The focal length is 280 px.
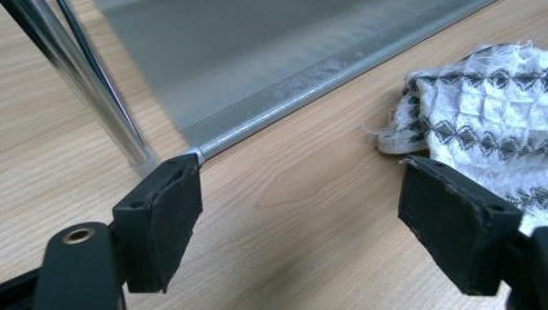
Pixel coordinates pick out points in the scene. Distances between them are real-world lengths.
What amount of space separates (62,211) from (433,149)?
0.196 meters

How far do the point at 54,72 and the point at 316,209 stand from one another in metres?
0.224

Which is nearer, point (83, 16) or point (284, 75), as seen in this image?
point (284, 75)

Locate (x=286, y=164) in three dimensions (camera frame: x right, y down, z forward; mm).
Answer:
(8, 6, 169)

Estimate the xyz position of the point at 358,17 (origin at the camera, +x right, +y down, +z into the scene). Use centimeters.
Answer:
(8.0, -12.8, 25.8)

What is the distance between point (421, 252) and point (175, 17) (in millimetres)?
272

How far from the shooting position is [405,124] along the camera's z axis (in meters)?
0.154

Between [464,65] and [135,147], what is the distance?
0.178m

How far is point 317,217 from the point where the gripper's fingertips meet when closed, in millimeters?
48

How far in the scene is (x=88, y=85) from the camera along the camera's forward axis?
4.13 inches

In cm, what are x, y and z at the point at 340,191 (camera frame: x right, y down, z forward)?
(3.8, 2.1, 15.9)

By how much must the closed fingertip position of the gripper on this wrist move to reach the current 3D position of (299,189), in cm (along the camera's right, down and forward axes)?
(0.4, 1.3, 4.7)

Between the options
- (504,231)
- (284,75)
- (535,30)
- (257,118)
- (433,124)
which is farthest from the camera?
(535,30)

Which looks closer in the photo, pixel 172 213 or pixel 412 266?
pixel 172 213

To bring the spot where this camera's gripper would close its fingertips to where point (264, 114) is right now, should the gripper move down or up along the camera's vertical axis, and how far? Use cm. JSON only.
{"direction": "up", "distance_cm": 3.4}

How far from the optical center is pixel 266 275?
13.4cm

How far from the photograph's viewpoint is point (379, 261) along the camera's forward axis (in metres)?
0.137

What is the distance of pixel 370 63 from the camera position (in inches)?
8.71

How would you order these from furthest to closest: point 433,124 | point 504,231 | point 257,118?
point 257,118 → point 433,124 → point 504,231

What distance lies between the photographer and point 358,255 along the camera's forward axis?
0.139m

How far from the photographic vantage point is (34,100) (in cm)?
20.0

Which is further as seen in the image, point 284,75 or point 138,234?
point 284,75

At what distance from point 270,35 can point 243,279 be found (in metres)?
0.198

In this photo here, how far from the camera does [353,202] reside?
155mm

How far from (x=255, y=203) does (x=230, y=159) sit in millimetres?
33

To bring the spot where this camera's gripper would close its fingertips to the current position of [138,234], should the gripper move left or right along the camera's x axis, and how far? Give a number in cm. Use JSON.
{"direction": "left", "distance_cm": 4.2}

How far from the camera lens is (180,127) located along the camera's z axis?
0.185 m
